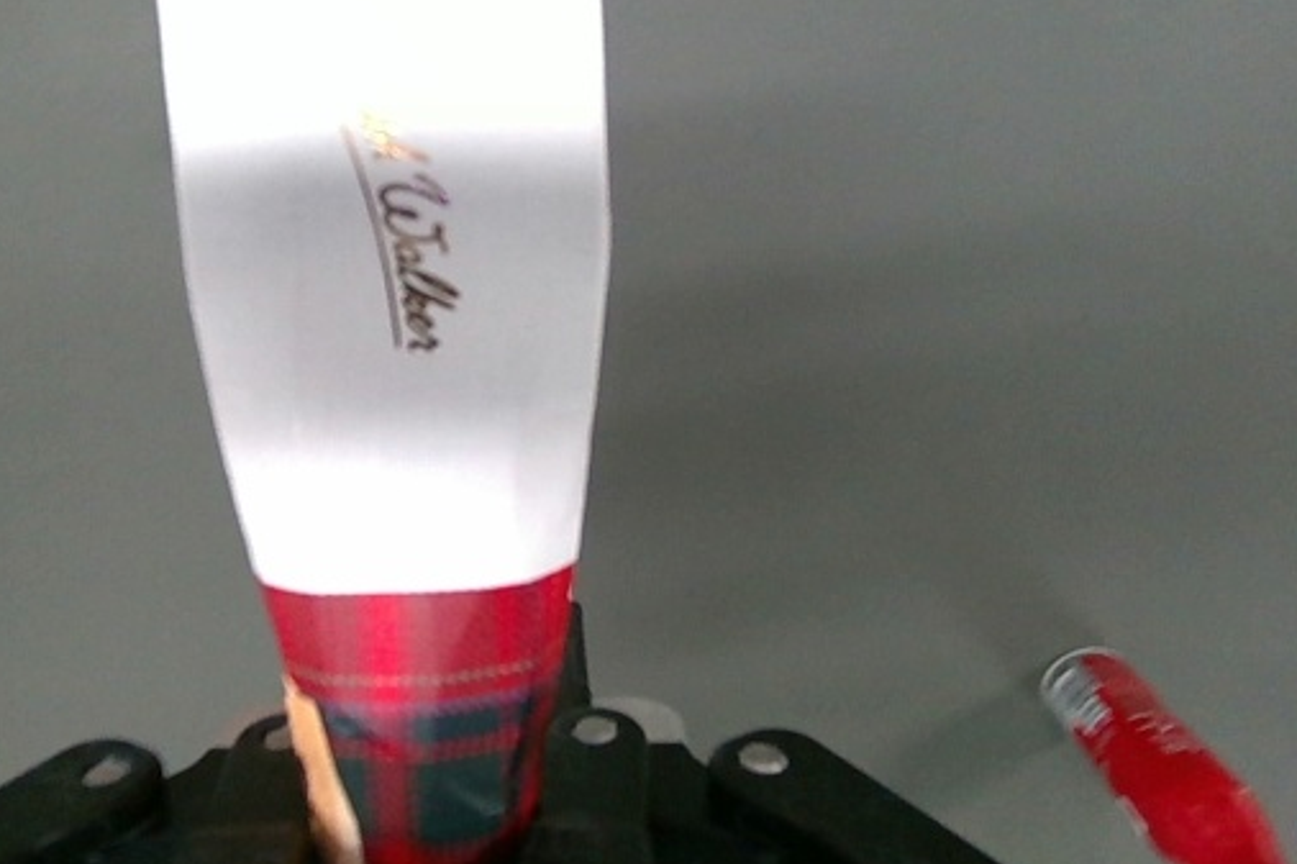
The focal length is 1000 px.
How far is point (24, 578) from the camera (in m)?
0.550
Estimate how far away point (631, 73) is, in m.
0.497
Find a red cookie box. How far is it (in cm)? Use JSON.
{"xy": [378, 206], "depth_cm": 9.6}
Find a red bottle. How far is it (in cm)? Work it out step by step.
Position in the image: (1175, 783)
Opposite edges: (1144, 831), (1227, 767)
Apparent size = √((1227 − 1144)² + (831 − 767)²) = 105 px
Real size ≈ 5.0 cm
Depth = focal length × real size / apparent size = 1000 × 5.0 / 105 = 47.6 cm
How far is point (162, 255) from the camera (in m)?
0.511
